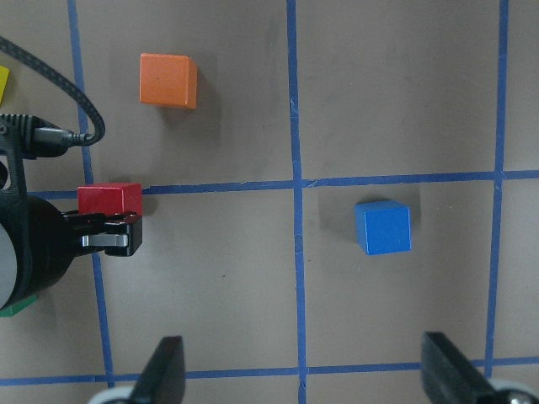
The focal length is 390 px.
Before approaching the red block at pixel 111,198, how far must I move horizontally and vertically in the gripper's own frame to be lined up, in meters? left 0.177 m, then up 0.040 m
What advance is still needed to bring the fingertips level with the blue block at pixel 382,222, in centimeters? about 25.8 cm
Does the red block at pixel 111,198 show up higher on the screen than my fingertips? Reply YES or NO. YES
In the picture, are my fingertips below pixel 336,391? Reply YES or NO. NO
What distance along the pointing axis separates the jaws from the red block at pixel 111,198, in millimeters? about 246 mm
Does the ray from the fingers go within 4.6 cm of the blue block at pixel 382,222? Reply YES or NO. NO
